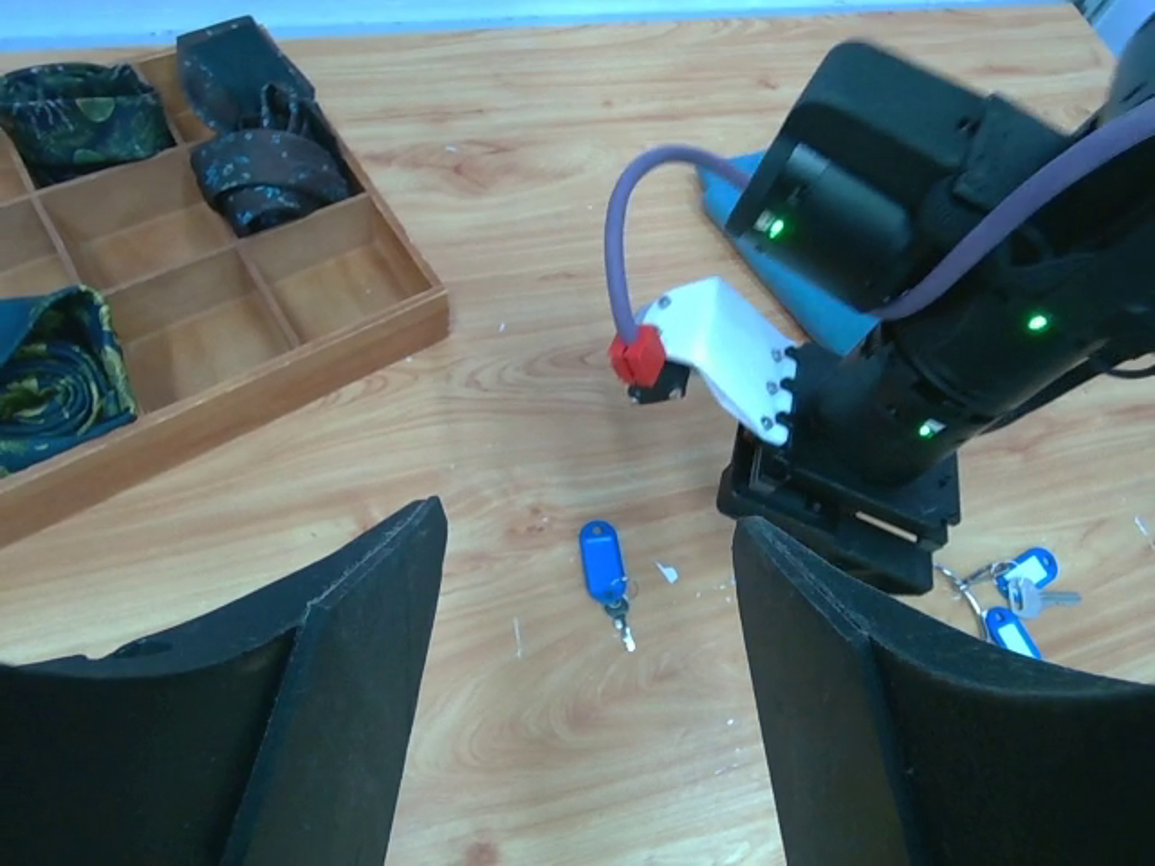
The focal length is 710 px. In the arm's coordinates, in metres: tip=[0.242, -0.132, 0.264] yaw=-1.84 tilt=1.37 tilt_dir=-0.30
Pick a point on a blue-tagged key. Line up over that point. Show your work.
Blue-tagged key: at (603, 563)
Spot straight below the gripper: (520, 698)
Error right in the picture ≈ 0.041 m
Error up in the picture ≈ 0.073 m
Picture right, in the arm's axes = (cos(yaw), sin(yaw)) = (cos(-1.84), sin(-1.84)) = (-0.266, -0.964)
Picture up, in the arm's axes = (-sin(yaw), cos(yaw)) = (0.964, -0.266)
Move = error right * picture right + error up * picture up = 0.041 * (-0.266, -0.964) + 0.073 * (0.964, -0.266) = (0.059, -0.059) m
New position = tip + move = (0.242, -0.132) + (0.059, -0.059) = (0.301, -0.191) m
Distance to move = sqrt(0.059^2 + (-0.059)^2) = 0.083 m
Lined up before the move (within 0.02 m)? 0.083 >= 0.02, so no
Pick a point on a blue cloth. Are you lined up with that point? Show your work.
Blue cloth: at (65, 396)
Spot straight below the gripper: (520, 698)
Error right in the picture ≈ -0.247 m
Error up in the picture ≈ 0.130 m
Picture right, in the arm's axes = (cos(yaw), sin(yaw)) = (cos(-1.84), sin(-1.84)) = (-0.266, -0.964)
Picture up, in the arm's axes = (-sin(yaw), cos(yaw)) = (0.964, -0.266)
Move = error right * picture right + error up * picture up = -0.247 * (-0.266, -0.964) + 0.130 * (0.964, -0.266) = (0.191, 0.204) m
New position = tip + move = (0.242, -0.132) + (0.191, 0.204) = (0.433, 0.072) m
Distance to move = sqrt(0.191^2 + 0.204^2) = 0.279 m
Lined up (within 0.02 m)? 0.279 >= 0.02, so no
